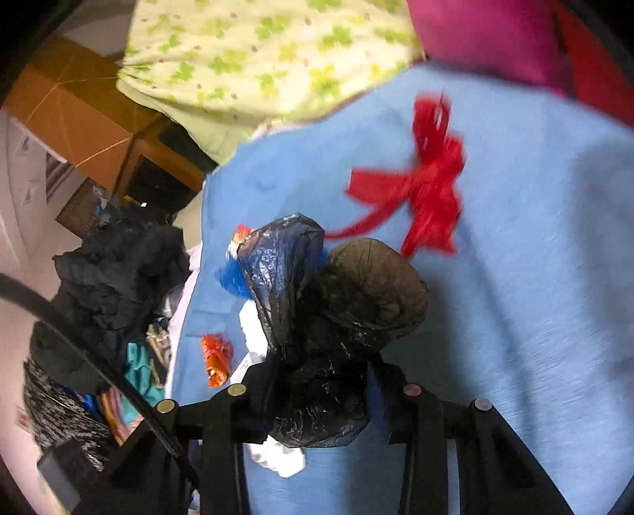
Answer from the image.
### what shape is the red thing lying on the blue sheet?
it's bunched up in the middle with loose ends sticking out, kind of like a knot or bow.

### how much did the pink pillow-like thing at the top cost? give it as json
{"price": null, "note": "can't tell the price from a photo"}

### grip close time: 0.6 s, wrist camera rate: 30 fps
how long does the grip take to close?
0.6 s

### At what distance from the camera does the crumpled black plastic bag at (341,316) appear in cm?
9.8 cm

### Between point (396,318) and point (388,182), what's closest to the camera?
point (396,318)

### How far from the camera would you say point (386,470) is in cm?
11.7 cm

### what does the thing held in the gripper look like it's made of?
it looks like thin, crinkly plastic.

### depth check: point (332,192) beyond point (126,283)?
no

